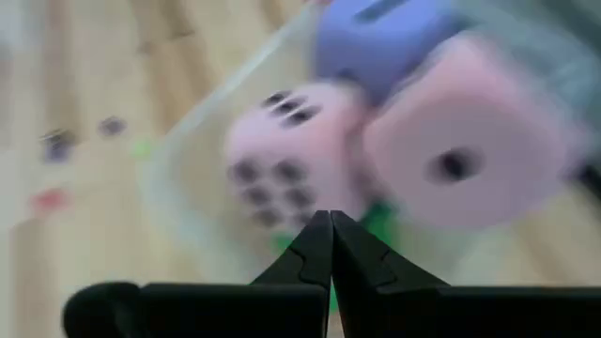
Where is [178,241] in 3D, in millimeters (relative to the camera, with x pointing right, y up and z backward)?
(-126, -74, -315)

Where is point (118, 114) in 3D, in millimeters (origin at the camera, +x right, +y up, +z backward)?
(-226, 70, -377)

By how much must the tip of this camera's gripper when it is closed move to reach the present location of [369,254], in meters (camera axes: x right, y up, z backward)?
(0.005, -0.001, 0.038)

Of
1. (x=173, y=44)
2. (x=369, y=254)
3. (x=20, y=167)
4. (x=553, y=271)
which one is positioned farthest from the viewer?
(x=173, y=44)

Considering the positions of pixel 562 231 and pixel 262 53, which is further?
pixel 262 53

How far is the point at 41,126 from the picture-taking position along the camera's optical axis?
37.3 cm

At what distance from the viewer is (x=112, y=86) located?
394mm

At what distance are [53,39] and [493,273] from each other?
0.623m

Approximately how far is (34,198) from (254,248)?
0.840 ft

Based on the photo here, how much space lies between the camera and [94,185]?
0.342 m

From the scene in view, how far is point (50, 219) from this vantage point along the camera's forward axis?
0.328 m

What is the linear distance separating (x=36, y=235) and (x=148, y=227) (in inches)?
4.74

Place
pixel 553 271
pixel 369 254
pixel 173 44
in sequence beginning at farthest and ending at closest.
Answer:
1. pixel 173 44
2. pixel 553 271
3. pixel 369 254

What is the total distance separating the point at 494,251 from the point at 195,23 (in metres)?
0.466

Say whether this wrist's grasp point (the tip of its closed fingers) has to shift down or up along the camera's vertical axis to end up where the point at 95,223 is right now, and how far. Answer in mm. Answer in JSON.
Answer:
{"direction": "down", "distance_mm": 39}

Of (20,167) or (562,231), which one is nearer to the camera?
(562,231)

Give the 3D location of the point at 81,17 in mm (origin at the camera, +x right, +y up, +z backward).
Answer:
(-322, 224, -444)

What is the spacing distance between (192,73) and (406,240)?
32.9 centimetres

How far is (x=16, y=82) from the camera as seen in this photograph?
40.2cm

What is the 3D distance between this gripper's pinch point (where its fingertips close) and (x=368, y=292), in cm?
4.8

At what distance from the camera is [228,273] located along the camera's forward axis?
30.1cm

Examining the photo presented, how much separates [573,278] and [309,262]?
0.348m

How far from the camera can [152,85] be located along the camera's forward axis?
392mm

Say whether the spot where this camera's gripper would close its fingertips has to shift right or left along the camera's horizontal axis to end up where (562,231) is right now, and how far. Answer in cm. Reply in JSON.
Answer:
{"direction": "right", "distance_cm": 25.1}

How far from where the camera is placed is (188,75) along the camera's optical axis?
15.61 inches

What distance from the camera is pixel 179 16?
438 mm

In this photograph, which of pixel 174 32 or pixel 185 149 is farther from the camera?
pixel 174 32
